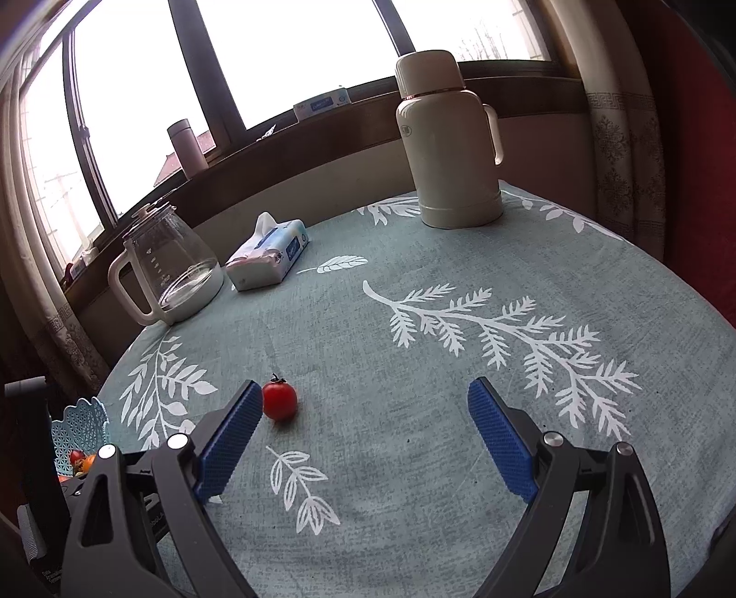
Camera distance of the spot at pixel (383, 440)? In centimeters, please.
15.9 centimeters
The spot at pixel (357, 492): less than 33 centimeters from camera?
yes
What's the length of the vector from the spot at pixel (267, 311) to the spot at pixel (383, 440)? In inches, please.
8.6 inches
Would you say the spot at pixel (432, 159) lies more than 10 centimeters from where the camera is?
yes
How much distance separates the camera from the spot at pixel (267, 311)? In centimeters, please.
32.0 centimeters
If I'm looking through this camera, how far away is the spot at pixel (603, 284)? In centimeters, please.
18.4 centimeters
